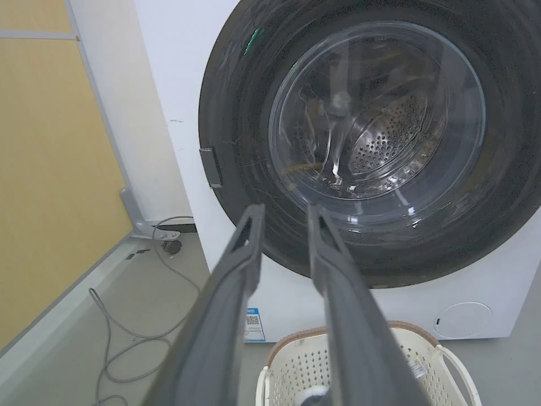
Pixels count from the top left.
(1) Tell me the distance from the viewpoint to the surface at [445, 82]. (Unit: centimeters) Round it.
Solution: 35 centimeters
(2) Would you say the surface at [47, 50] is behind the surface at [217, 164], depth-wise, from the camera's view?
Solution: yes
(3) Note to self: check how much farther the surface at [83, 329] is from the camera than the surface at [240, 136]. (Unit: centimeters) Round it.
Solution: 44 centimeters
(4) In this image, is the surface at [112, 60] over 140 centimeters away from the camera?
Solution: no
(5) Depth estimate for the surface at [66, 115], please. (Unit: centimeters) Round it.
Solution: 87 centimeters
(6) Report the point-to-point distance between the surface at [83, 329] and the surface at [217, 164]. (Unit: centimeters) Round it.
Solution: 77 centimeters
